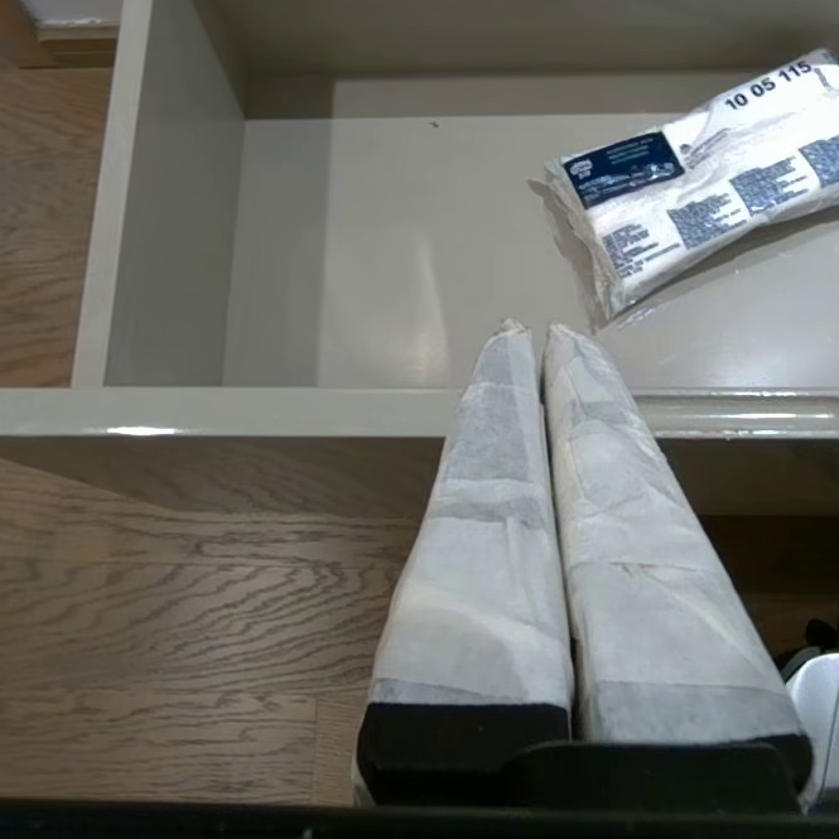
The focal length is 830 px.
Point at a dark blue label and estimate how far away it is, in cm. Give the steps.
Location: (611, 172)
Edge pixels: (574, 186), (672, 150)
Apparent span = √((672 − 574)² + (186 − 150)²) = 104 px
Real span ≈ 6.8 cm
Distance from the camera = focal length × real span ÷ apparent span = 830 × 6.8 ÷ 104 = 54.3 cm
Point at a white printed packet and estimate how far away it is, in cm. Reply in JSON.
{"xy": [780, 149], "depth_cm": 50.2}
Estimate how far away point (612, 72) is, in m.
0.576
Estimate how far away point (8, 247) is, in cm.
101.1
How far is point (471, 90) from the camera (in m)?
0.580
